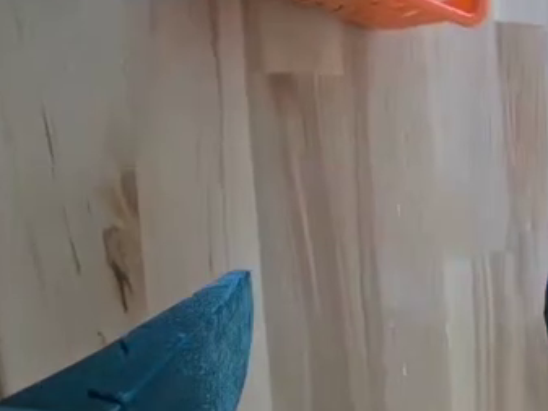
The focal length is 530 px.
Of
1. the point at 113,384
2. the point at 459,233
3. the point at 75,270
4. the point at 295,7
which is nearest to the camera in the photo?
the point at 113,384

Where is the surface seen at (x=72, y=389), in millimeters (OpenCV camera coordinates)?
(-23, 22, 66)

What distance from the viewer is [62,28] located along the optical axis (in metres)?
0.20

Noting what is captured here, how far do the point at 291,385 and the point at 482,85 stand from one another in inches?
6.64

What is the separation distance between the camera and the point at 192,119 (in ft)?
0.69

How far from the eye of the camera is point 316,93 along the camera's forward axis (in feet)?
0.74

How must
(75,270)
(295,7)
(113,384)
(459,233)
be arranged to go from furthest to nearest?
(459,233) → (295,7) → (75,270) → (113,384)

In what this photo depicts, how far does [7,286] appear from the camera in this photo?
0.19 metres

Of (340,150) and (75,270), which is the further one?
(340,150)

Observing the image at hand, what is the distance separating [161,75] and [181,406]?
0.15m

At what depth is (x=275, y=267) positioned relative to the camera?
8.58 inches

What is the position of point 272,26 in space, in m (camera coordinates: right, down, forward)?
(0.000, -0.074, 0.220)

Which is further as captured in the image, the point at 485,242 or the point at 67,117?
the point at 485,242

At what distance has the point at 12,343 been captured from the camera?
19.0 centimetres

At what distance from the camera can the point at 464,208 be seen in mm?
247

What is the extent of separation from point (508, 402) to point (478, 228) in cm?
9.1

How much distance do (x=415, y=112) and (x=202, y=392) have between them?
0.19m

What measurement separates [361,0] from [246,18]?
5.0cm

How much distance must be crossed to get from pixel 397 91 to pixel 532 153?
0.09m

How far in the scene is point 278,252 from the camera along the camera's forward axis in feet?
0.72

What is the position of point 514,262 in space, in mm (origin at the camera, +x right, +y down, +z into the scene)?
(123, 29, 256)

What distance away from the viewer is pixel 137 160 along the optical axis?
203 millimetres

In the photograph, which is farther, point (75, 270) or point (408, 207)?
point (408, 207)
